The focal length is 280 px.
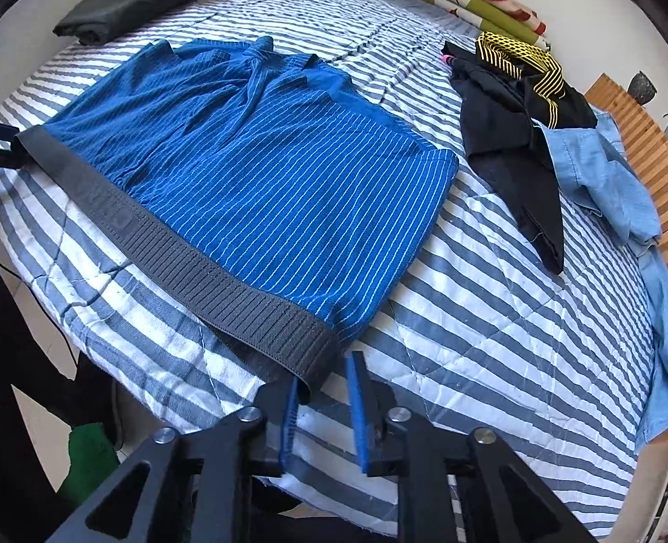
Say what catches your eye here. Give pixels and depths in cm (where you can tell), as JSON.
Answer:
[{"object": "wide grey waistband", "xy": [176, 253], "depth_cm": 13.3}, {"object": "striped quilt", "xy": [481, 328], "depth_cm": 16.3}, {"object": "folded dark garment", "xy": [126, 8]}]

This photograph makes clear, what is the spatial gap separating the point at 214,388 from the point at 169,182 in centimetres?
12.9

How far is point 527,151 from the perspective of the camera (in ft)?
0.817

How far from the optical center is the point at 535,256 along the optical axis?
0.201 meters

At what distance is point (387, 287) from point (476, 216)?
111mm

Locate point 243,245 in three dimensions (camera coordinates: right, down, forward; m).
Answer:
(-0.049, -0.015, 0.147)

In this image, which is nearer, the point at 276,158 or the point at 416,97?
the point at 276,158

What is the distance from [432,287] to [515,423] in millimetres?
114

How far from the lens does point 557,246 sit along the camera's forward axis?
7.47 inches

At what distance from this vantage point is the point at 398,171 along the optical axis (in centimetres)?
19.2

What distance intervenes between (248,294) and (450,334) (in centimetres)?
11.7

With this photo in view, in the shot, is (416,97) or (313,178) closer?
(313,178)

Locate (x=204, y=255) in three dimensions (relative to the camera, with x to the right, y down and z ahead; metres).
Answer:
(-0.068, -0.009, 0.137)

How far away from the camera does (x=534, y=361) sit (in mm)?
162

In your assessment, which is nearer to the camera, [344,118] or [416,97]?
[344,118]

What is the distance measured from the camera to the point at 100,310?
11.3cm

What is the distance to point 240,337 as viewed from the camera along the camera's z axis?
0.114 metres

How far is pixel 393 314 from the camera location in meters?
0.155
